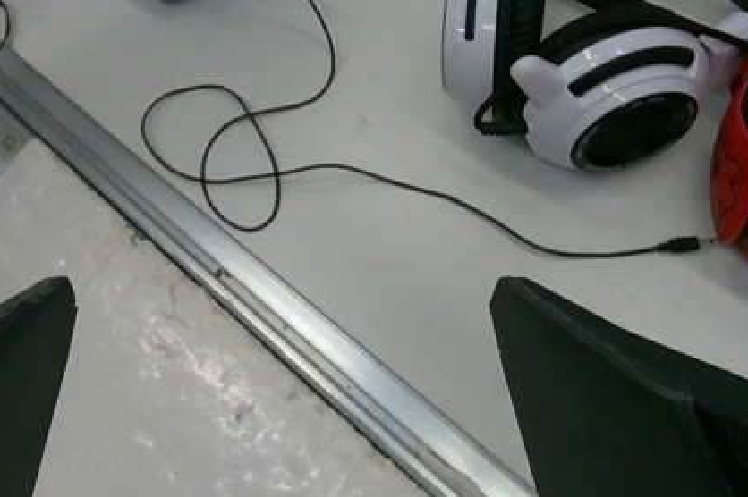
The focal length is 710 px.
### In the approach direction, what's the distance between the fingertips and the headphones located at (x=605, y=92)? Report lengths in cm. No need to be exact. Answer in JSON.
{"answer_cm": 17}

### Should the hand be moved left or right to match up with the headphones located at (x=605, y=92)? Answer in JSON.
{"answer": "right"}

